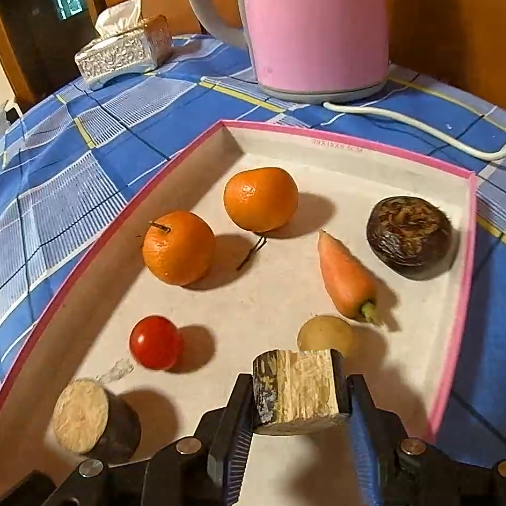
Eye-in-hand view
how wide the carrot at x=350, y=285 is?
1. 43 millimeters 2. 21 millimeters
Answer:
2
